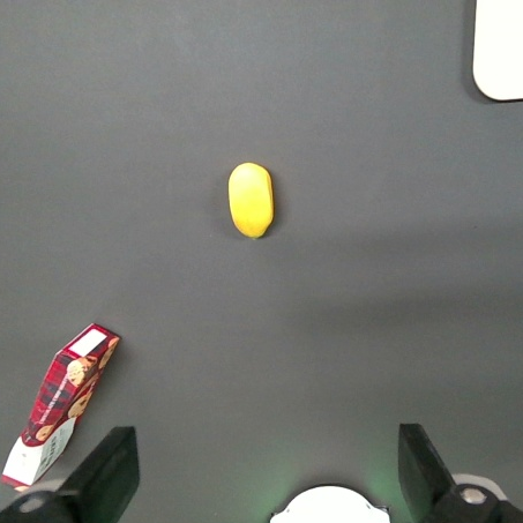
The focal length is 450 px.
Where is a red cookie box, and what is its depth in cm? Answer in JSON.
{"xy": [60, 404], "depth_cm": 49.1}
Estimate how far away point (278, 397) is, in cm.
56.9
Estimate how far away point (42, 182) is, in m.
0.474
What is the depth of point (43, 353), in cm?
55.0
